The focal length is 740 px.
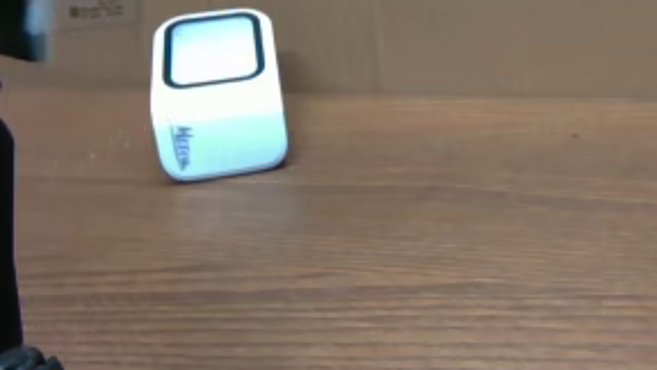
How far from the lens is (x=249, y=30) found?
22.77 inches

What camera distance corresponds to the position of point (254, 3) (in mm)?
657

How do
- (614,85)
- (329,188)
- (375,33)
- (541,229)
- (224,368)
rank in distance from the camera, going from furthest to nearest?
(375,33) > (614,85) > (329,188) > (541,229) > (224,368)

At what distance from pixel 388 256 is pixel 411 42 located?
0.820 ft

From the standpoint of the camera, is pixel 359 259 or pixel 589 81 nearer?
pixel 359 259

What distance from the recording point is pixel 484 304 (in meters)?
0.393

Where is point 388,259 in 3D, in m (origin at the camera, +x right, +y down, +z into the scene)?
(0.037, 0.043, 0.440)

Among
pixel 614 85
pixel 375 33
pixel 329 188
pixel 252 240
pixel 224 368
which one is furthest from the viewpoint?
pixel 375 33

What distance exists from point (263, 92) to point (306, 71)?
0.485 feet

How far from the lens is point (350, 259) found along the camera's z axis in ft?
1.462

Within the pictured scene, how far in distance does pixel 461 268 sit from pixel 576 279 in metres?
0.065

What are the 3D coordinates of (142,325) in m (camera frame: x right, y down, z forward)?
(-0.095, 0.073, 0.421)

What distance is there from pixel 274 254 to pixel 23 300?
140mm

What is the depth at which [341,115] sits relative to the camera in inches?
24.57

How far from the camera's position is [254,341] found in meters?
0.396

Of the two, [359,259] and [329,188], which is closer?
[359,259]

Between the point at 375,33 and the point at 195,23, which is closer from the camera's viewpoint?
the point at 195,23

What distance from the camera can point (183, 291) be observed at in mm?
442

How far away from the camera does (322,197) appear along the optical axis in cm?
51.1

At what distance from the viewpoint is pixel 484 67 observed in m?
0.617

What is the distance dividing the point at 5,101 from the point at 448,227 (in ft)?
1.577

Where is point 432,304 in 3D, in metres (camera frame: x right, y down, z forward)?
(0.057, 0.064, 0.399)

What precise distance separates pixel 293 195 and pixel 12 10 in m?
0.306
